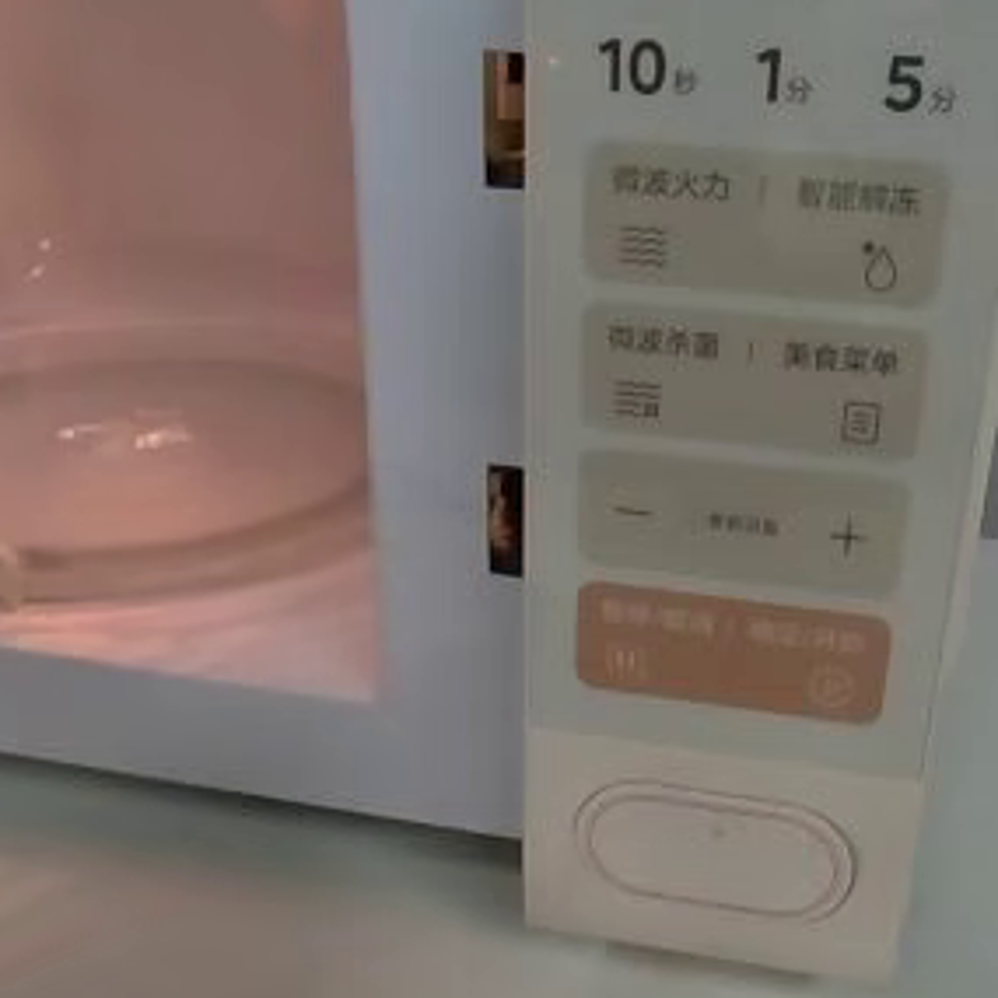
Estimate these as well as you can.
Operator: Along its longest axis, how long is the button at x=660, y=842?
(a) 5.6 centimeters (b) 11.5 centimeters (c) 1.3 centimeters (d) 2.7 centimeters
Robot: a
